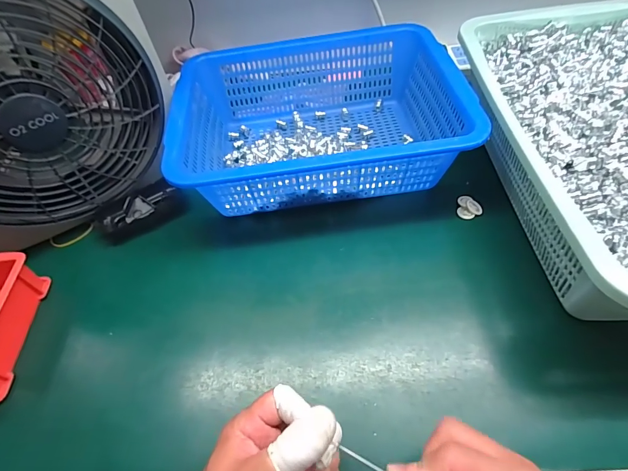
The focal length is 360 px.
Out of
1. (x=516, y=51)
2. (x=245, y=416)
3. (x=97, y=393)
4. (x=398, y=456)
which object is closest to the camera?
(x=245, y=416)

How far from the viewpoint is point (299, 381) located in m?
0.338

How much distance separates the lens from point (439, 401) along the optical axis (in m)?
0.316

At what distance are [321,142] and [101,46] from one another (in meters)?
0.270

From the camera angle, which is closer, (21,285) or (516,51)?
(21,285)

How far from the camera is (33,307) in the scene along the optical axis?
1.309 feet

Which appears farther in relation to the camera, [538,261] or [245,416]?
[538,261]

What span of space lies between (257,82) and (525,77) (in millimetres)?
358

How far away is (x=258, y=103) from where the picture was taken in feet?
1.855

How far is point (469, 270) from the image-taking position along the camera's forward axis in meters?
0.397

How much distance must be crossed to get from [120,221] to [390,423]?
1.314 feet

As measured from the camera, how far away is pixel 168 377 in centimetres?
34.6

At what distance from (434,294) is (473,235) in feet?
0.322

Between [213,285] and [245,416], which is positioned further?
[213,285]

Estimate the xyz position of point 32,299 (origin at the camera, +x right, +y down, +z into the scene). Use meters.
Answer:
(-0.312, 0.071, 0.397)

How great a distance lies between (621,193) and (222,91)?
50.1 cm

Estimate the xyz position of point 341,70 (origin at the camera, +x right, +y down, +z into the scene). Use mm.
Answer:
(42, -253, 549)

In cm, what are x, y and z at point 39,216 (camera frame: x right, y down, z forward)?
(-33.1, -2.3, 43.1)

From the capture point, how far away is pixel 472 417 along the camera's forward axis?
0.307m

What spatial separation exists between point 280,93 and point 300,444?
0.487m

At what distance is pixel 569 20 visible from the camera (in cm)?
47.3

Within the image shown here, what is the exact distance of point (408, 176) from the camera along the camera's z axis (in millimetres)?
418

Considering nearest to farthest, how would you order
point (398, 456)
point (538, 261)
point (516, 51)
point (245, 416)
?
1. point (245, 416)
2. point (398, 456)
3. point (538, 261)
4. point (516, 51)
